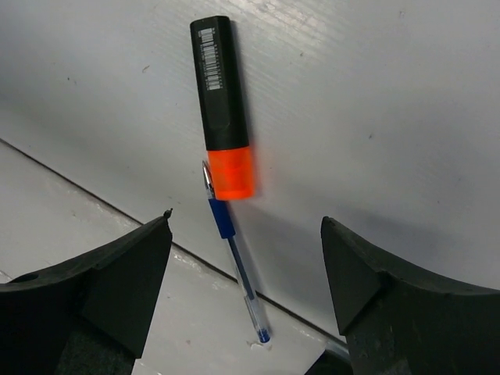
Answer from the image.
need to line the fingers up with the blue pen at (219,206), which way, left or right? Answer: left
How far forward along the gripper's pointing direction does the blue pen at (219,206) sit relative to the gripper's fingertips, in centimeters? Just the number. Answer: 4.0
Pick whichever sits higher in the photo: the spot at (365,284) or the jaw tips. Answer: the jaw tips
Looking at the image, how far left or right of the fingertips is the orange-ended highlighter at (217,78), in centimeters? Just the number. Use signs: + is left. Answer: +1.7
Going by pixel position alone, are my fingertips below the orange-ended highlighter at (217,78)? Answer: yes
